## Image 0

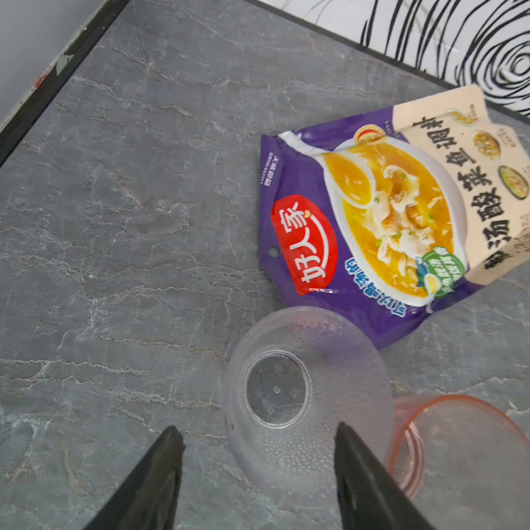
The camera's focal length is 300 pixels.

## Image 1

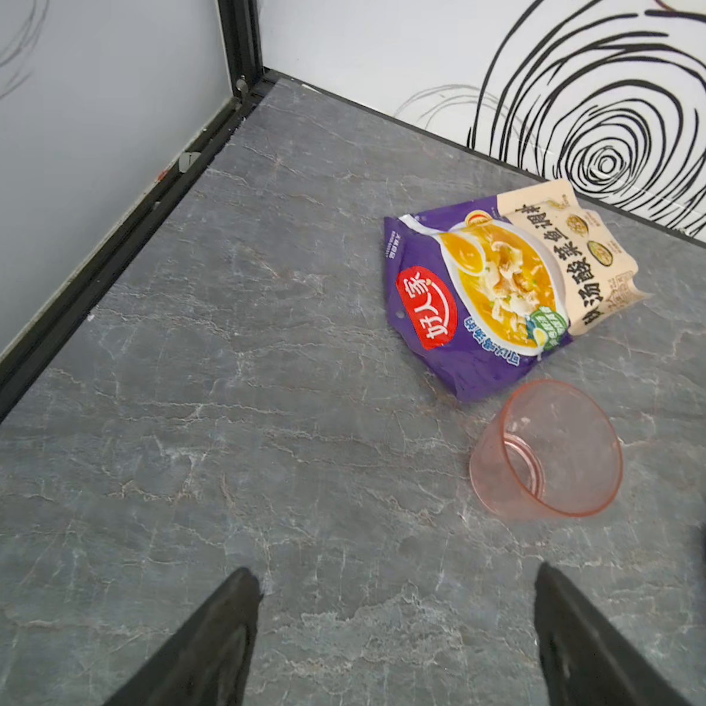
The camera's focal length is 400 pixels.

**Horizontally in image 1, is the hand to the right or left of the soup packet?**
left

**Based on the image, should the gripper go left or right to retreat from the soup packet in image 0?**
left

